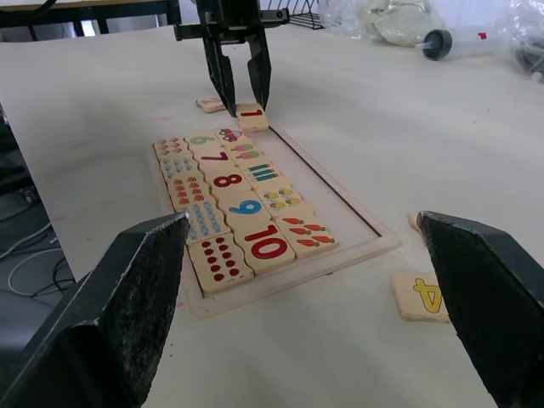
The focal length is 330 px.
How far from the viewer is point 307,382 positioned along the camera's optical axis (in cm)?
13.7

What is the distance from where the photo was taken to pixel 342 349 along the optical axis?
149 mm

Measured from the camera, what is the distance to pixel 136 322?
0.216 feet

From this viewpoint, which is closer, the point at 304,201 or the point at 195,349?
the point at 195,349

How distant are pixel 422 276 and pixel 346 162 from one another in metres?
0.128

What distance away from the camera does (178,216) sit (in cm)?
9.3

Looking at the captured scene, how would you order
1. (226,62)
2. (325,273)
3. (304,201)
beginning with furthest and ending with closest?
(226,62) > (304,201) > (325,273)

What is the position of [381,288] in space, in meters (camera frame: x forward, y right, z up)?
(0.177, 0.059, -0.047)

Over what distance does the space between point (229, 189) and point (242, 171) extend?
2.8 cm

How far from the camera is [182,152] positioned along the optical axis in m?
0.292

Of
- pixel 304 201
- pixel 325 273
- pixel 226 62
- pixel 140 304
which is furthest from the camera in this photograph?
pixel 226 62

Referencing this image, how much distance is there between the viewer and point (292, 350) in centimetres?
14.9

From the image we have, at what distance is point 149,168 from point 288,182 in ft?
0.379

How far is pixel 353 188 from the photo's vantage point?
0.830 ft

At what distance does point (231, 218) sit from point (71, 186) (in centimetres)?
13.5

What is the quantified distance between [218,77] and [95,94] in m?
0.214

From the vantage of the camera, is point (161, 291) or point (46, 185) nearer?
point (161, 291)

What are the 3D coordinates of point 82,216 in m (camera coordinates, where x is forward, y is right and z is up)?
(0.226, -0.129, -0.010)

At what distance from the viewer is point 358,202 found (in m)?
0.237

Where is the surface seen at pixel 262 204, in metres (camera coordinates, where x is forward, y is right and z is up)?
(0.230, -0.006, -0.002)

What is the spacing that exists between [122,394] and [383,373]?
0.378ft

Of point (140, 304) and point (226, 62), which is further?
point (226, 62)

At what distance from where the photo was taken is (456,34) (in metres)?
0.530
